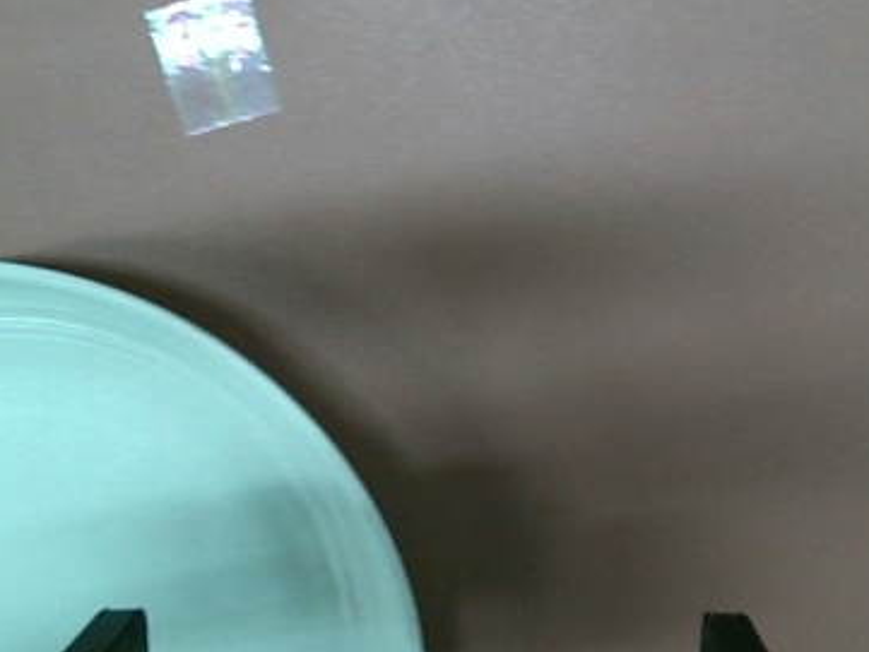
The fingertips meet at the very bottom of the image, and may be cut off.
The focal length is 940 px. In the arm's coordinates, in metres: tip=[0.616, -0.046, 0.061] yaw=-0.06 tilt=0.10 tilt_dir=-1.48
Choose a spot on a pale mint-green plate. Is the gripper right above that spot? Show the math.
Pale mint-green plate: pixel (1, 415)
Spot straight below the gripper: (440, 475)
Offset right in the picture ≈ -0.105 m
Offset up in the picture ≈ 0.020 m
Picture right, in the arm's axes = (cos(yaw), sin(yaw)) = (cos(-0.06), sin(-0.06)) = (0.998, -0.060)
Picture up, in the arm's axes = (-sin(yaw), cos(yaw)) = (0.060, 0.998)
Move = offset right * picture right + offset up * picture up = -0.105 * (0.998, -0.060) + 0.020 * (0.060, 0.998) = (-0.104, 0.026) m
Target = tip + move = (0.616, -0.046) + (-0.104, 0.026) = (0.512, -0.020) m
Length of the move = sqrt((-0.104)^2 + 0.026^2) = 0.107 m
Lined up (within 0.02 m)? 0.107 >= 0.02, so no
